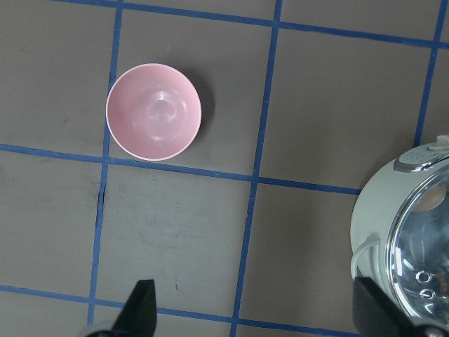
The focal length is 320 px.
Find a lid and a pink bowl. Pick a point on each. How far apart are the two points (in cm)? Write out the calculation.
Lid: pixel (418, 243), depth ≈ 47.3 cm
Pink bowl: pixel (153, 105), depth ≈ 50.3 cm
Difference across the image ≈ 44.5 cm
Depth difference = 50.3 − 47.3 = 3.0 cm
Total distance = √(difference across the image² + depth difference²) = √(44.5² + 3.0²) = 44.6 cm
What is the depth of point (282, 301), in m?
0.53
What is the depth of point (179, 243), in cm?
53.0
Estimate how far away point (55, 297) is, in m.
0.55
